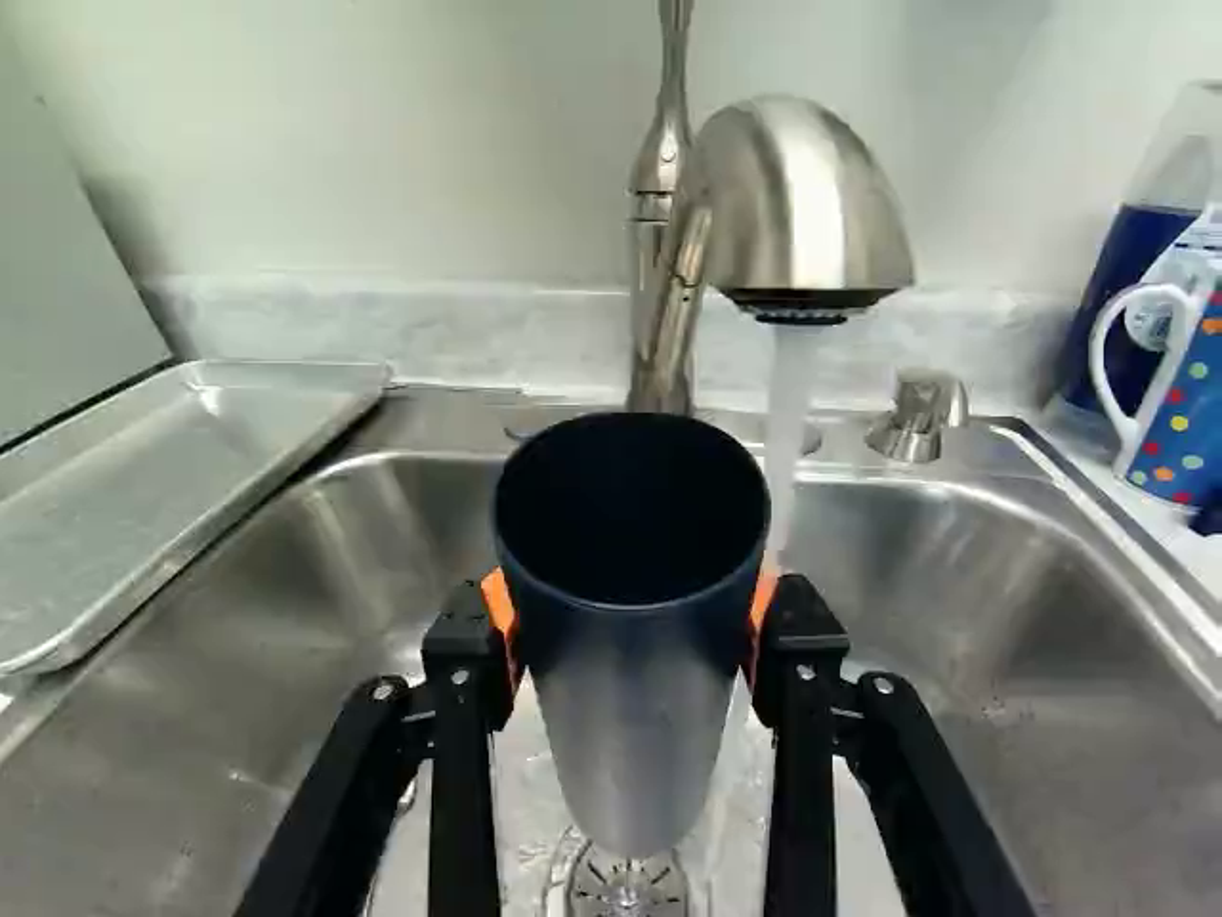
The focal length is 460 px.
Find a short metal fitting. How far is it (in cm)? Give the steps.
Position in the image: (921, 417)
Edge pixels: (900, 461), (944, 374)
Span in pixels = √((944 - 900)² + (461 - 374)²) = 97 px
Actual span ≈ 6.9 cm
Distance from the camera = focal length × actual span / span in pixels = 460 × 6.9 / 97 = 32.7 cm
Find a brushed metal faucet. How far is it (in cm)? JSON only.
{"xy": [802, 203], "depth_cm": 11.2}
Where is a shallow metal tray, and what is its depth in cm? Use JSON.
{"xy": [182, 486], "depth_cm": 32.7}
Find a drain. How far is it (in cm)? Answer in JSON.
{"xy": [627, 883], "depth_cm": 31.7}
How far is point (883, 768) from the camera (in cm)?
10.8
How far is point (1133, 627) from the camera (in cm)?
23.8
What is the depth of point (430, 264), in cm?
42.6
